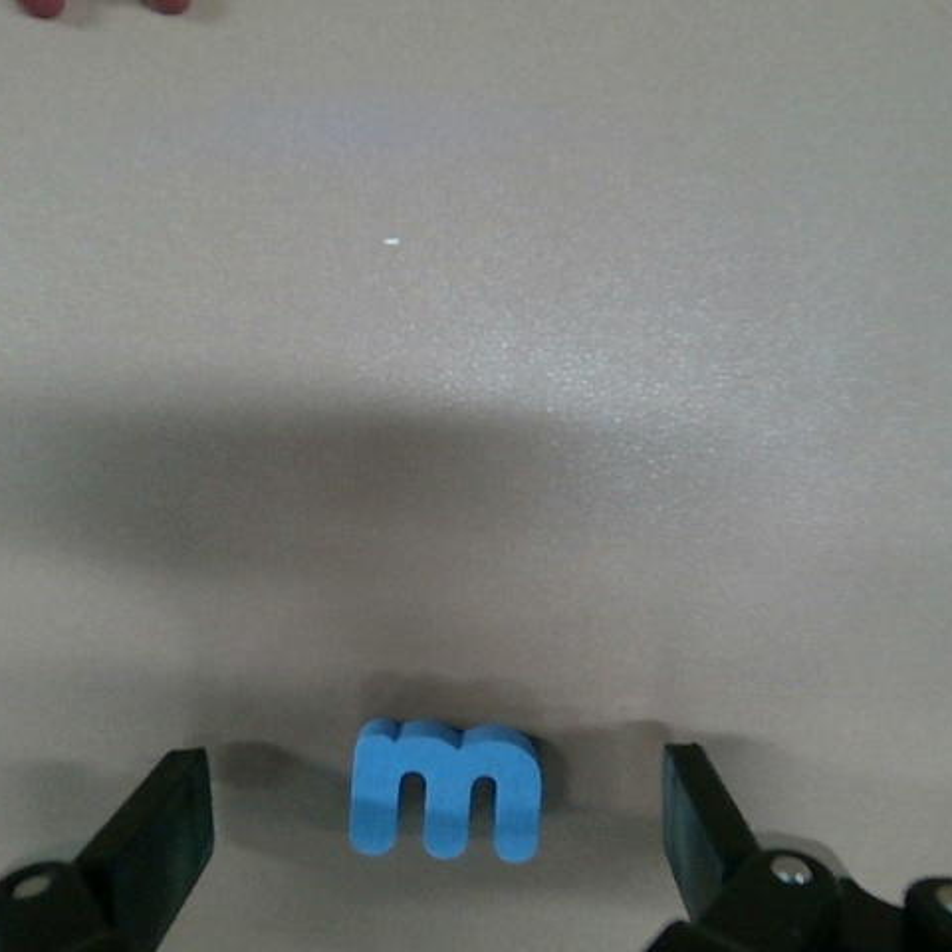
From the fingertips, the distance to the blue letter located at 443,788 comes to 2.3 cm.
